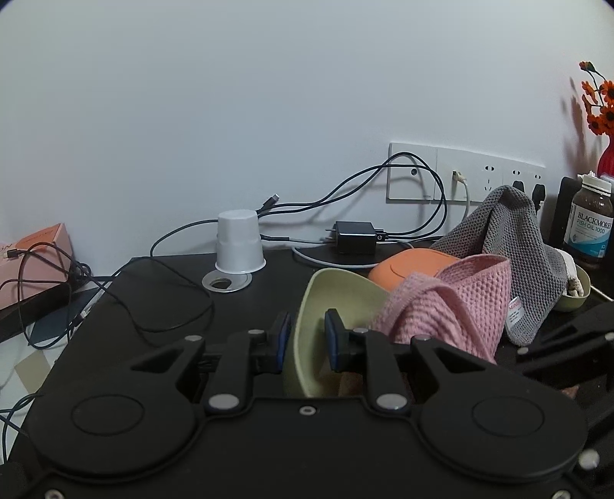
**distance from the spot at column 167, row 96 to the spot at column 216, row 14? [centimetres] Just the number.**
15.1

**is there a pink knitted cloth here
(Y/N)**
Y

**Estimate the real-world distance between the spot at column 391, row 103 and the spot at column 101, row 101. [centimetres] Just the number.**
46.7

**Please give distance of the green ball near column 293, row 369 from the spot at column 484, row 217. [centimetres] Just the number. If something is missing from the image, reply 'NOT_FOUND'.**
NOT_FOUND

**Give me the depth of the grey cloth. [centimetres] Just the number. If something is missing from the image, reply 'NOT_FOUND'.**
28.3

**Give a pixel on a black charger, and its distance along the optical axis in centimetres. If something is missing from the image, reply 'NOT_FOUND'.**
column 355, row 237, 39.8 cm

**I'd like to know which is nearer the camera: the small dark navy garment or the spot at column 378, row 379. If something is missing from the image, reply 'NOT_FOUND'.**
NOT_FOUND

